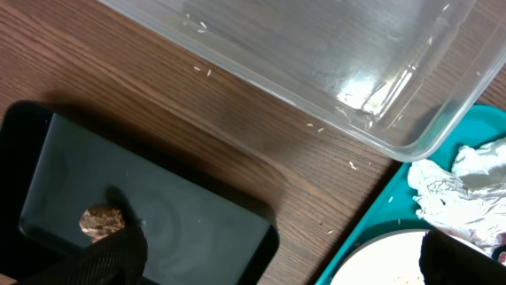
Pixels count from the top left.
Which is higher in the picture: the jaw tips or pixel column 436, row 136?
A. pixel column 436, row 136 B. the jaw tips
A
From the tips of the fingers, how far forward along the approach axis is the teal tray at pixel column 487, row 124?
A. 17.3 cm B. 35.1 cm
A
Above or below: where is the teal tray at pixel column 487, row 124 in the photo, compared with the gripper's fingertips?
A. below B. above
B
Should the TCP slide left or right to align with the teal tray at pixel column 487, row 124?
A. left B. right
B
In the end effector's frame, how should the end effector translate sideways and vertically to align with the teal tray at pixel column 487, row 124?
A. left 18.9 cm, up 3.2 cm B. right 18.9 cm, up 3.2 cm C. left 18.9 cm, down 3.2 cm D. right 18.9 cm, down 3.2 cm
D
